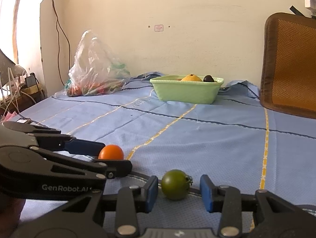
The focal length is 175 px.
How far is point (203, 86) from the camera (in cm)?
35.6
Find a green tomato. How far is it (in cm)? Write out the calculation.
Position in the image: (175, 184)
Edges: (161, 179), (188, 190)
Size in the image = √((188 − 161)² + (190 − 179)²) = 29 px
True size ≈ 2.4 cm
Depth = focal length × true size ÷ size in the image = 175 × 2.4 ÷ 29 = 14.5 cm
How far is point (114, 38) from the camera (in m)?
0.575
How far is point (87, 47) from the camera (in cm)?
47.1
